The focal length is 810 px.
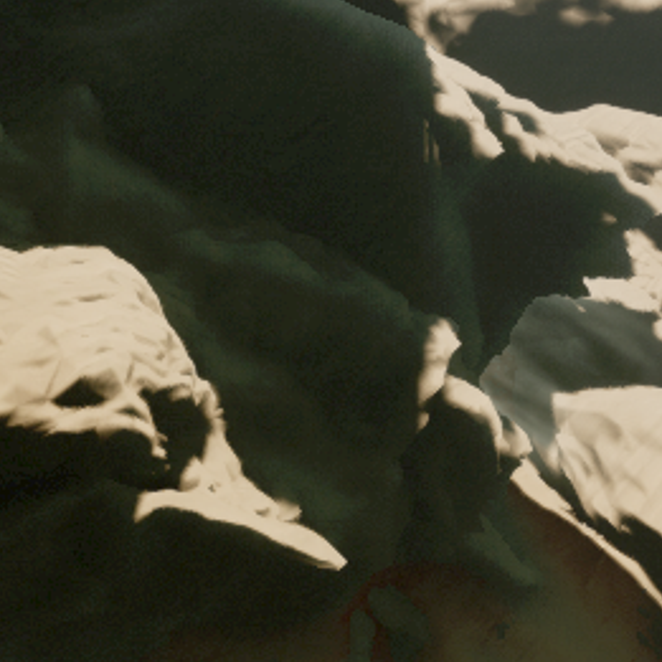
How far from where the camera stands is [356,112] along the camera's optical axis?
109 ft

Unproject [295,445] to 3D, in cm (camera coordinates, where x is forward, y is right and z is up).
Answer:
(2500, -120, -334)

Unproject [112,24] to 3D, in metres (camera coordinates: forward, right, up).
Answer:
(28.49, -8.14, 11.44)

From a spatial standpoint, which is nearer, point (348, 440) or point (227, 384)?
point (227, 384)

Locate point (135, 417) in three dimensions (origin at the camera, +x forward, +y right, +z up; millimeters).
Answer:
(16711, -4108, -1731)

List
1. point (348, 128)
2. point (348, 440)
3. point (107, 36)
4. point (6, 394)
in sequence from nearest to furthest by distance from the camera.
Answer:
point (6, 394) → point (348, 440) → point (107, 36) → point (348, 128)

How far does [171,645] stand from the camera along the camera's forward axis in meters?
25.4

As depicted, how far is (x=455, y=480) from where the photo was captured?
105 ft

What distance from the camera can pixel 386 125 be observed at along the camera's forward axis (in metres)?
33.0

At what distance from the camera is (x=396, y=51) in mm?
35140

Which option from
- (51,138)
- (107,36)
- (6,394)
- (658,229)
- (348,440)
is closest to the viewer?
(6,394)

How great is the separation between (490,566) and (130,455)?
25.7 meters

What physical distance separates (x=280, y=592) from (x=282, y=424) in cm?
523

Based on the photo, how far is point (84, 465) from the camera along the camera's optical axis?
54.0 feet

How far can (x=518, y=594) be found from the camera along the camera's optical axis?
4152 centimetres

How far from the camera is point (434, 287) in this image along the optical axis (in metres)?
36.5

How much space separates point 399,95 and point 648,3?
5948 centimetres

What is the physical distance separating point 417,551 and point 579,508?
19330mm

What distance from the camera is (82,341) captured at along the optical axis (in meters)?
16.5

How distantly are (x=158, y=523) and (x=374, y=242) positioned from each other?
19.3m

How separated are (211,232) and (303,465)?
30.5 feet

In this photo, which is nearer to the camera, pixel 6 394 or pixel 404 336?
pixel 6 394

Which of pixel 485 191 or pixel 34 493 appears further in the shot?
pixel 485 191
